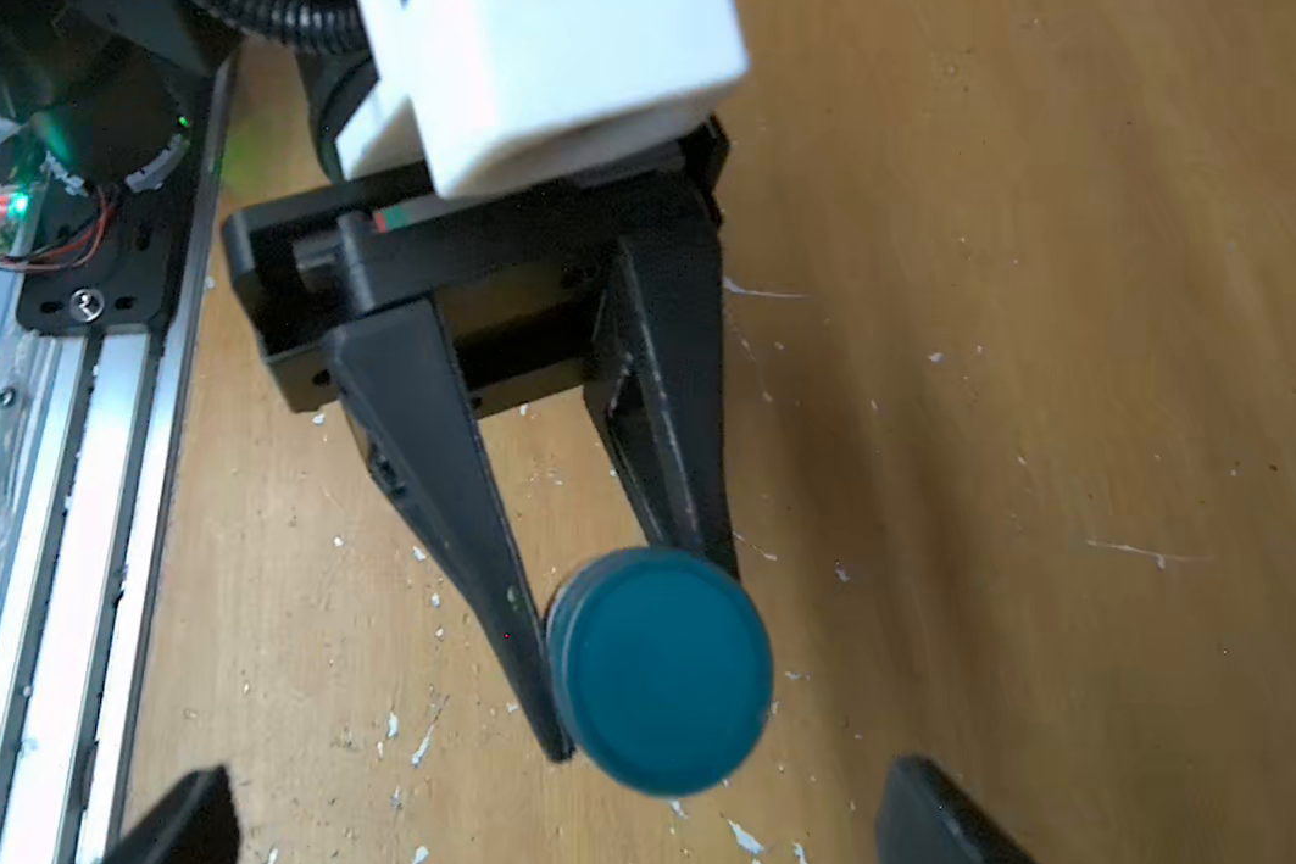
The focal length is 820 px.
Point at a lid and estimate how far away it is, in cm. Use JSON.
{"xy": [656, 631], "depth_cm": 12.3}
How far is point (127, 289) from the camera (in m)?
0.396
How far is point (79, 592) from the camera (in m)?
0.349
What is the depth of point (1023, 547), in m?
0.340
